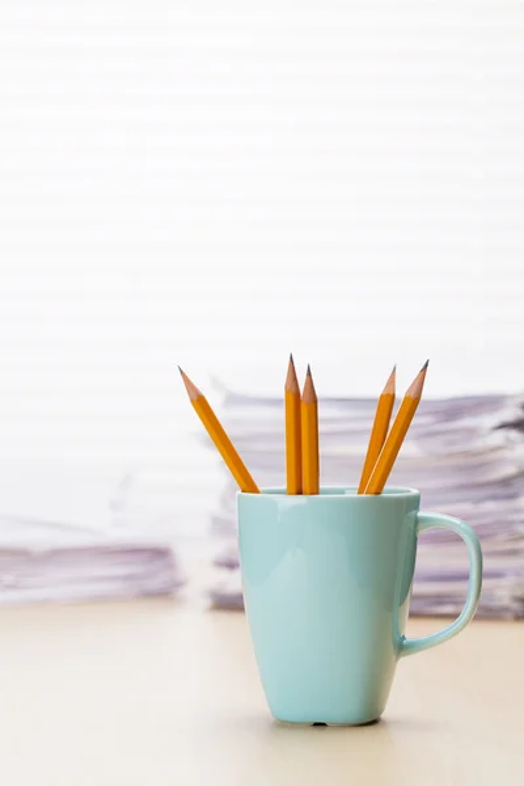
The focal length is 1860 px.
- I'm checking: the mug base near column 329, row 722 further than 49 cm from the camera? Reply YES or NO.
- YES.
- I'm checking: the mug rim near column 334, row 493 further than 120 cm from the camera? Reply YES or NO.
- NO.
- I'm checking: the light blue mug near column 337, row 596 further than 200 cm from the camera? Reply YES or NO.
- NO.
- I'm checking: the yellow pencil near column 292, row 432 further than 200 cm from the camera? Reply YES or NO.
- NO.
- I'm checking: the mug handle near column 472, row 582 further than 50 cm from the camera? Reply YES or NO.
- YES.
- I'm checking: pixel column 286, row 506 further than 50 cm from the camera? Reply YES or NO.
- YES.
